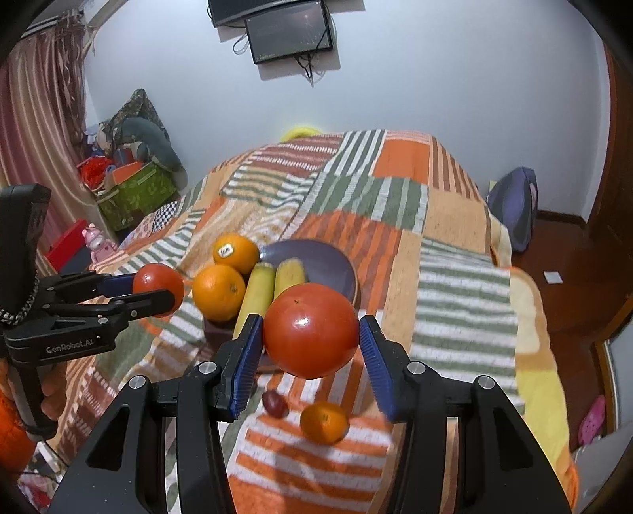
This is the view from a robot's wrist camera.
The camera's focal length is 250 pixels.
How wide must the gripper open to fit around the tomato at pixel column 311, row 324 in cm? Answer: Approx. 4.7 centimetres.
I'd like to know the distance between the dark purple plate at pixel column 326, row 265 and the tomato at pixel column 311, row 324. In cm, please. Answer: Approx. 19.5 centimetres.
